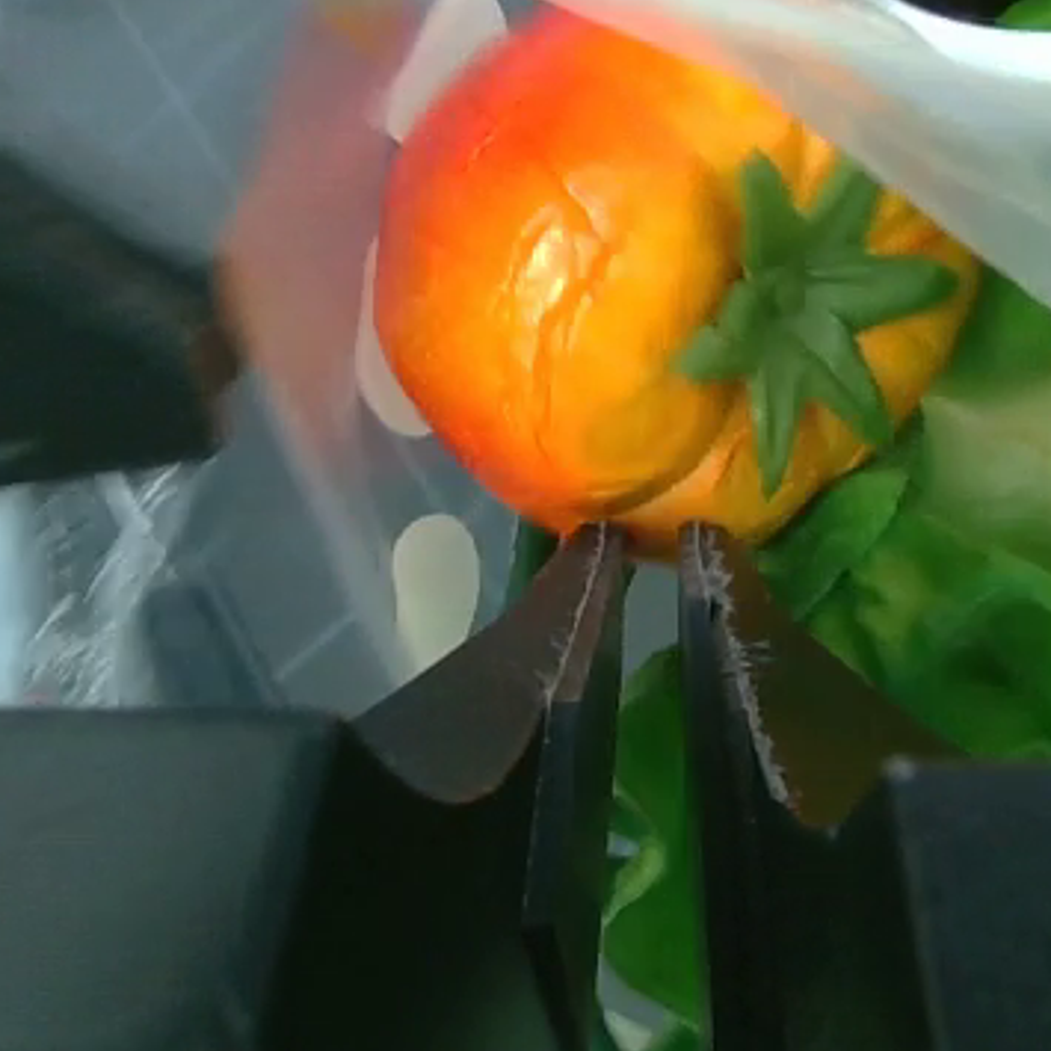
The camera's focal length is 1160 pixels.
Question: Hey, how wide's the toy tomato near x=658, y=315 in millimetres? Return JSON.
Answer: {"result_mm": 70}

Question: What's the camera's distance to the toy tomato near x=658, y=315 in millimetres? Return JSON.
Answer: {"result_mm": 133}

